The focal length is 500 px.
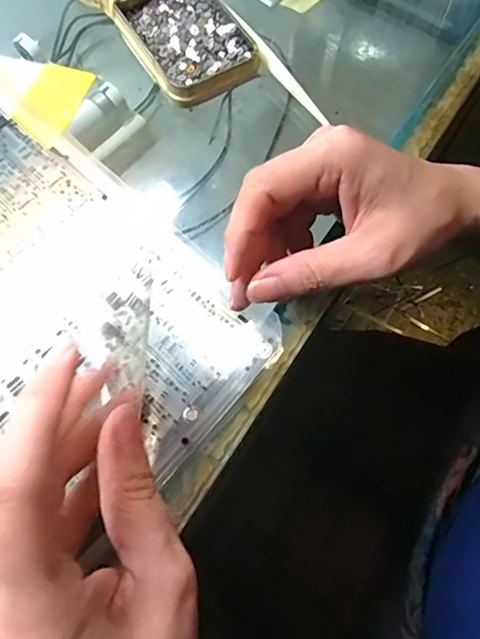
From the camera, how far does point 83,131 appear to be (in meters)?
0.418

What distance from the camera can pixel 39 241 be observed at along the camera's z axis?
0.260 meters

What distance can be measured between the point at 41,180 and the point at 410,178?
0.628 feet

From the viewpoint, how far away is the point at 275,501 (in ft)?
2.012

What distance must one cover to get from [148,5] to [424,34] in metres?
0.364

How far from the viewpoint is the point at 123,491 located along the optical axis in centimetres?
18.7

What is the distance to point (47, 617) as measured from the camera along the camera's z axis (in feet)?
0.487

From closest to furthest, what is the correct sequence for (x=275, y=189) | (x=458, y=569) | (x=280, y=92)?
1. (x=275, y=189)
2. (x=458, y=569)
3. (x=280, y=92)

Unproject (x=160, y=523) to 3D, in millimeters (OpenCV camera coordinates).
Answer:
(-26, 67, 188)

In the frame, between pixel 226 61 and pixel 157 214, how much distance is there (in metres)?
0.109

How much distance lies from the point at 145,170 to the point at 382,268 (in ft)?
1.105

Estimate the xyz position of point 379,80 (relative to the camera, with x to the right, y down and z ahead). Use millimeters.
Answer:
(156, -267, 516)

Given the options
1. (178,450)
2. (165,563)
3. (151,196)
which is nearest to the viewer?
(165,563)

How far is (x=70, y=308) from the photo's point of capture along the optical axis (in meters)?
0.250

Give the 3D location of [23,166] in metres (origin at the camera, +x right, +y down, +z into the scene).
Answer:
(-0.117, -0.085, 0.272)

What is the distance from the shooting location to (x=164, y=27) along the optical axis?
0.966 feet

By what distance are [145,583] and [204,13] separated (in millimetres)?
301

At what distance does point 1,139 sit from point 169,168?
0.219 m

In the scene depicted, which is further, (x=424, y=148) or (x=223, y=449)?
(x=424, y=148)

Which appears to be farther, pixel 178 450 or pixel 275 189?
pixel 178 450

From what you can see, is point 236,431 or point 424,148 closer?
point 236,431

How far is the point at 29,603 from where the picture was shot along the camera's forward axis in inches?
5.80

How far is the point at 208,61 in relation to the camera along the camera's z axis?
28.4 centimetres
